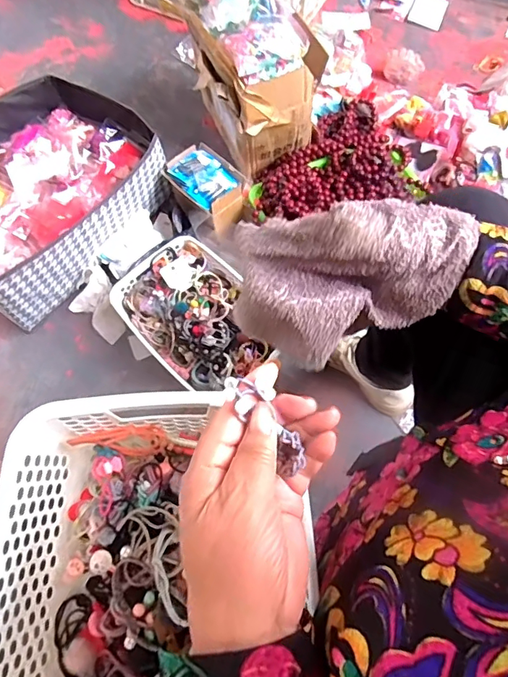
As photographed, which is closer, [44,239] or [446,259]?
[446,259]

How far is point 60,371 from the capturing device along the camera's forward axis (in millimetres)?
887

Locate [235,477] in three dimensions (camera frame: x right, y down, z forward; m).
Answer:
(-0.009, 0.068, 0.238)

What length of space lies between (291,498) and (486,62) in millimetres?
1318

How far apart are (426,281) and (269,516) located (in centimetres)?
20.1

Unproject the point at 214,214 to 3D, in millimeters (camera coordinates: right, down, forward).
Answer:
(-77, -246, 910)

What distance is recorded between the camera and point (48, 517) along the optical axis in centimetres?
36.3

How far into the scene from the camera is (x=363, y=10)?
1253mm

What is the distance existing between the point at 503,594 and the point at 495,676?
32 mm

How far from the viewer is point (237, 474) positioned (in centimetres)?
23.9

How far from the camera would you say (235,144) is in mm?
986

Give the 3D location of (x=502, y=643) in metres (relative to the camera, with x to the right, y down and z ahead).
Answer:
(0.092, 0.113, 0.178)

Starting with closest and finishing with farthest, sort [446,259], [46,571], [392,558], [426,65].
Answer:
[392,558], [446,259], [46,571], [426,65]

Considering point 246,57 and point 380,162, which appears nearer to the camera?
point 246,57

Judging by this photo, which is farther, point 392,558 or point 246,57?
point 246,57

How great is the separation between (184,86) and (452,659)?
4.191ft

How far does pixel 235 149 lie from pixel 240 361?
0.501 m

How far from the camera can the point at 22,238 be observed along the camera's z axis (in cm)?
83.2

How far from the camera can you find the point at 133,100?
3.749ft

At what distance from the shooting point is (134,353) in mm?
877

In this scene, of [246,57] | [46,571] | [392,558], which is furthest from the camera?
[246,57]

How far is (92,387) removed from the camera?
0.879 meters

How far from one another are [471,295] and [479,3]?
131.4cm
